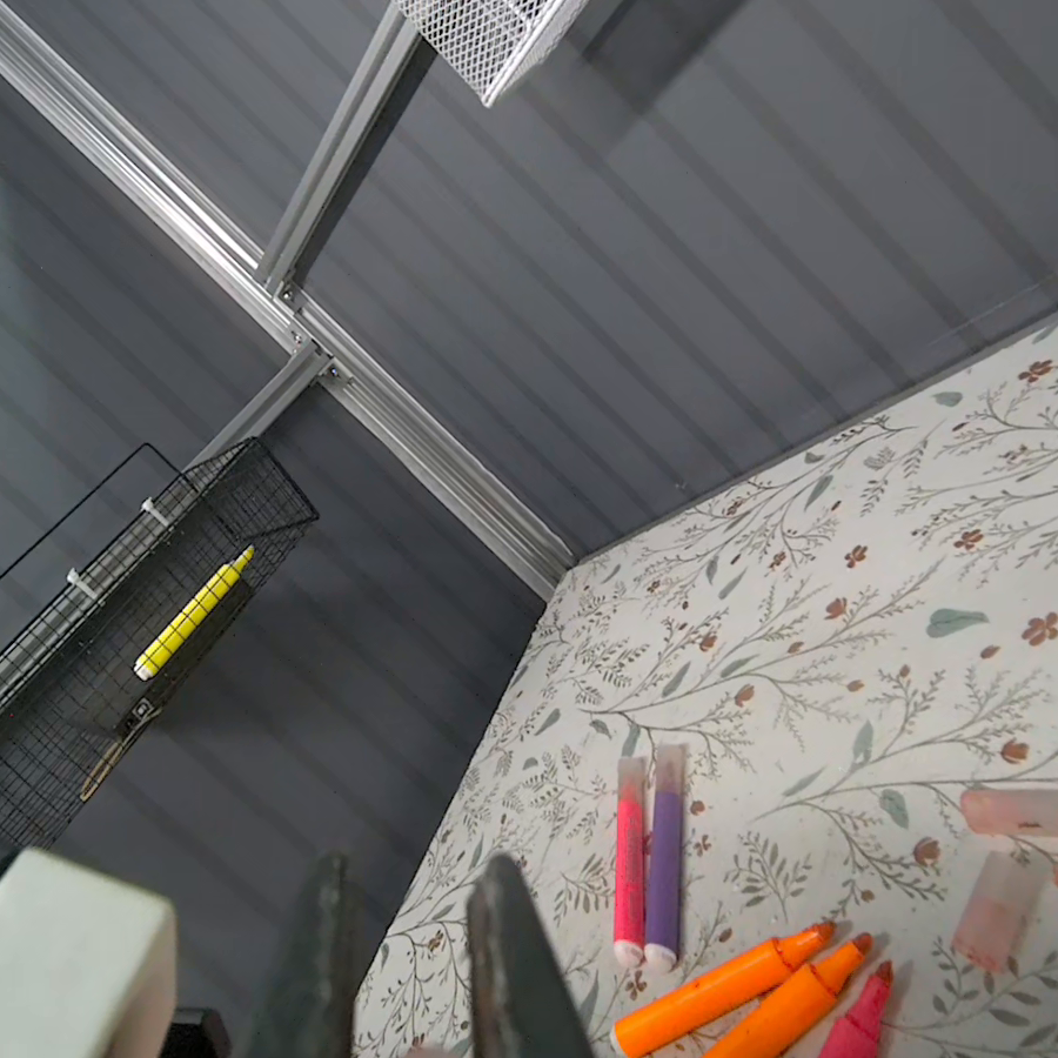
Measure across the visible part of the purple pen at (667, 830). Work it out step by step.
Real size ~ 12.8 cm
Opposite edges: (659, 971), (672, 745)
Size in pixels = sqrt((672 - 659)**2 + (971 - 745)**2) = 226 px
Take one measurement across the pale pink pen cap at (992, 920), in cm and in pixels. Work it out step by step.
Real size ~ 3.9 cm
Opposite edges: (973, 962), (1021, 858)
Size in pixels = sqrt((1021 - 973)**2 + (962 - 858)**2) = 115 px
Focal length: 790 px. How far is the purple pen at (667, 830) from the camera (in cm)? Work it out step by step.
Depth = focal length * real size / size in pixels = 790 * 12.8 / 226 = 44.7 cm
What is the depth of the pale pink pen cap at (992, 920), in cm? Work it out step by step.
Depth = focal length * real size / size in pixels = 790 * 3.9 / 115 = 26.8 cm
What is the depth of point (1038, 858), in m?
0.285
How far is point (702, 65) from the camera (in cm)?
55.3
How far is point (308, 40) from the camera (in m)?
0.702
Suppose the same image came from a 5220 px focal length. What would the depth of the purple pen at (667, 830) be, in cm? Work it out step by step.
Depth = focal length * real size / size in pixels = 5220 * 12.8 / 226 = 295.6 cm
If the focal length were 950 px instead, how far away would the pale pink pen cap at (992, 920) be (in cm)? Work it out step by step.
Depth = focal length * real size / size in pixels = 950 * 3.9 / 115 = 32.2 cm
